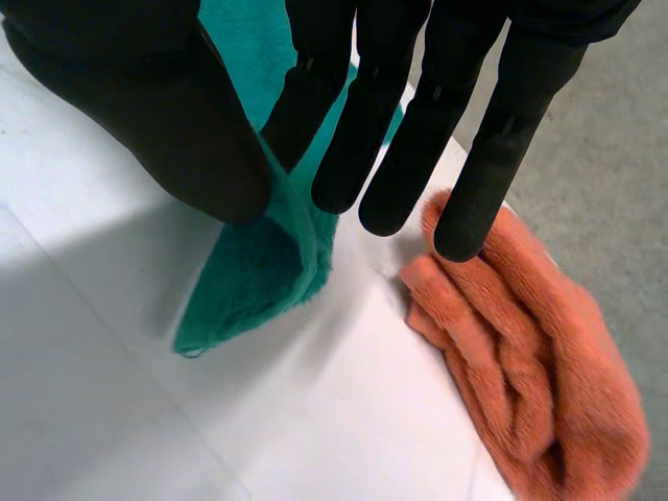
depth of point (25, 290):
0.134 meters.
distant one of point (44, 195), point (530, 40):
Point (44, 195).
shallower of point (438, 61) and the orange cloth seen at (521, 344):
Point (438, 61).
